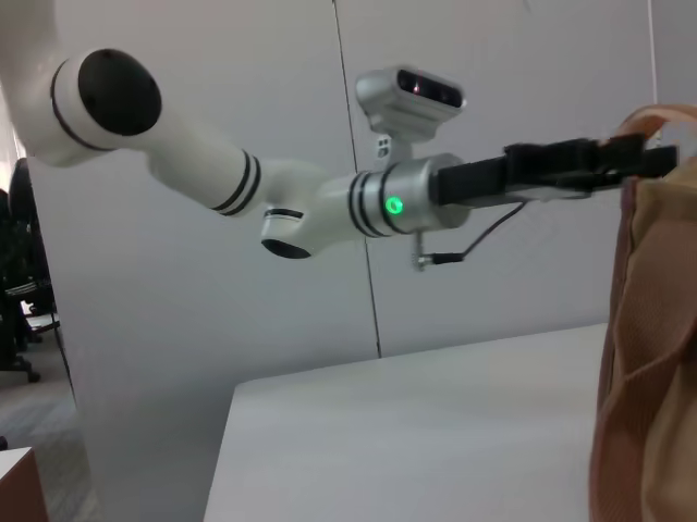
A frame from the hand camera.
### Which one's nearer, the surface at x=280, y=392 or the surface at x=10, y=496?
the surface at x=280, y=392

### Please tell me the depth of the surface at x=194, y=237 as seen from the camera.
84.8 cm

### Measure how far the surface at x=10, y=496 and the surface at x=120, y=377 are from each other.
29.2 cm

### For this image, determine the depth of the surface at x=159, y=401.
86.6 cm

### Depth of the surface at x=126, y=412 from the viewer?
86.3 cm

